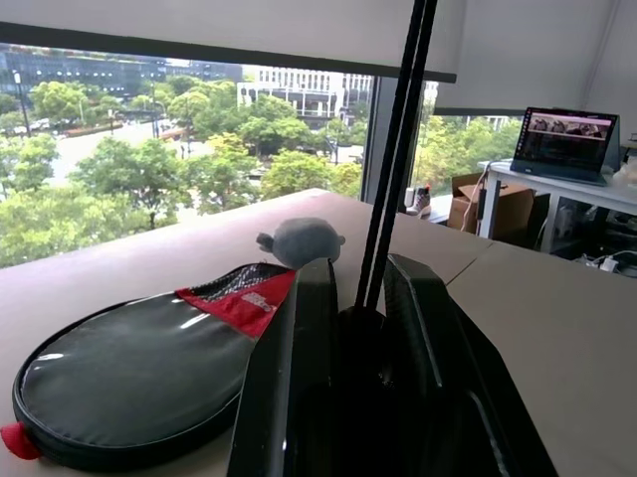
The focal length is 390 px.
**Question:** From the viewpoint of this shot, is the small grey plush toy at (301, 240) under 30 cm away? Reply YES or NO.
**Answer:** NO

**Question:** From the viewpoint of this shot, is the surface at (143, 290) under 30 cm away? Reply YES or NO.
**Answer:** NO

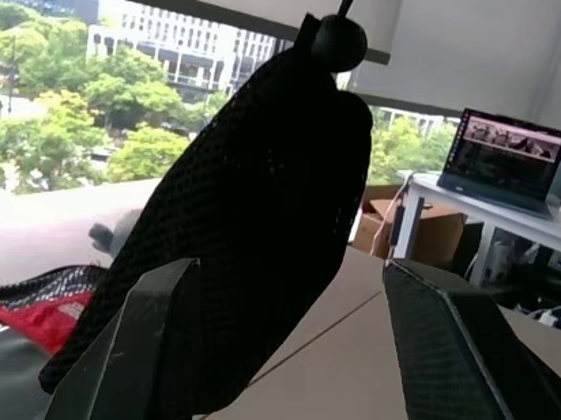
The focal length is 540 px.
**Question:** From the viewpoint of this shot, is the surface at (135, 287) under 20 cm away? Reply YES or NO.
**Answer:** YES

**Question:** From the viewpoint of this shot, is the surface at (445, 343) under 10 cm away? Reply YES or NO.
**Answer:** YES

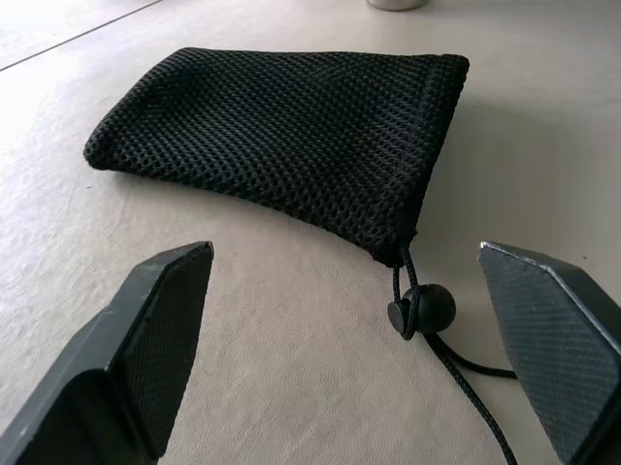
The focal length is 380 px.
**Question:** From the viewpoint of this shot, is the surface at (1, 321) under 25 cm away? Reply YES or NO.
**Answer:** YES

**Question:** From the viewpoint of this shot, is the toggle at (425, 311) under 5 cm away? Reply YES or NO.
**Answer:** NO

